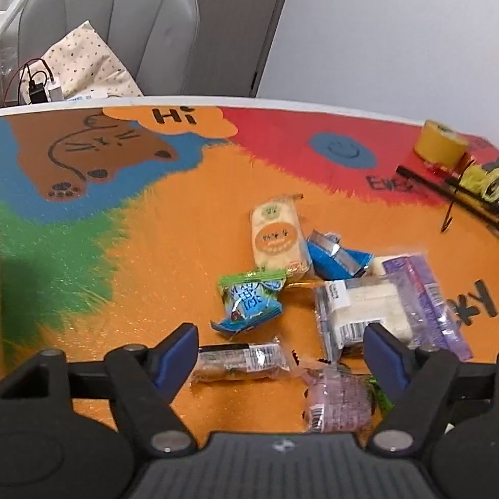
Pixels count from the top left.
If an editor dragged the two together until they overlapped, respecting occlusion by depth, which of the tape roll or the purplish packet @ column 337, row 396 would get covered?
The tape roll

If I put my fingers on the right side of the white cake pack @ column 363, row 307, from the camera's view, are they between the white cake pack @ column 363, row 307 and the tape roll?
Yes

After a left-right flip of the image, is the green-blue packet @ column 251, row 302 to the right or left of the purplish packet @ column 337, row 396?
Right

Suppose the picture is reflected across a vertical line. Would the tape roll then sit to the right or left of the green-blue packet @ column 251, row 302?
Left

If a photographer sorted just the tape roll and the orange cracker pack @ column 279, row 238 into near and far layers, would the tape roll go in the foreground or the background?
The background

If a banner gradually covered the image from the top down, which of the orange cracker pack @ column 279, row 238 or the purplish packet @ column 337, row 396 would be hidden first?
The orange cracker pack

